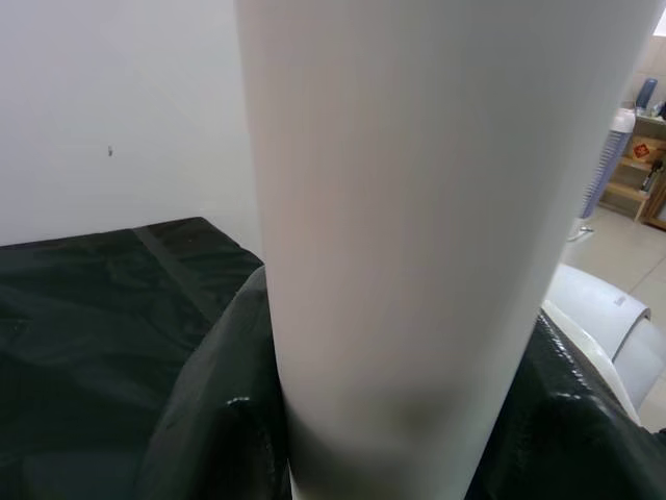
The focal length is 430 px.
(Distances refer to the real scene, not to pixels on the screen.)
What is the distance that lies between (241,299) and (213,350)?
0.044 ft

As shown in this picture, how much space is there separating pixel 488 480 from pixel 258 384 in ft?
0.13

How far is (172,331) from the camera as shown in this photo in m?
0.40

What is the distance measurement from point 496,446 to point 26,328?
0.43 meters

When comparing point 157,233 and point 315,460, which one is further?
point 157,233

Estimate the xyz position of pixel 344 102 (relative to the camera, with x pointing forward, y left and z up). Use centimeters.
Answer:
(4.5, -0.1, 1.5)

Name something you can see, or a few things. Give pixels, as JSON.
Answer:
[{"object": "white wall", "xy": [114, 104]}]

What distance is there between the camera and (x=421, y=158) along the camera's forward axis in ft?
0.15

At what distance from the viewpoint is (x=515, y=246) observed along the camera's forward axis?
53 millimetres

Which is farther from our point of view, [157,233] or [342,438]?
[157,233]

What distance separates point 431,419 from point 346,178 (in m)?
0.03

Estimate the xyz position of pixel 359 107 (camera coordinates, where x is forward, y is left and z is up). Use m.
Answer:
(0.045, -0.002, 0.015)

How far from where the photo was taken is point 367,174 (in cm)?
4.8

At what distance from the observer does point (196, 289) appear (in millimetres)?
475

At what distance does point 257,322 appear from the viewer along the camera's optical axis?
0.213 ft

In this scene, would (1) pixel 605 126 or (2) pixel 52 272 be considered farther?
(2) pixel 52 272

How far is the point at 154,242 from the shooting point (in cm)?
51.4

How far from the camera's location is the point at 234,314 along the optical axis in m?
0.07
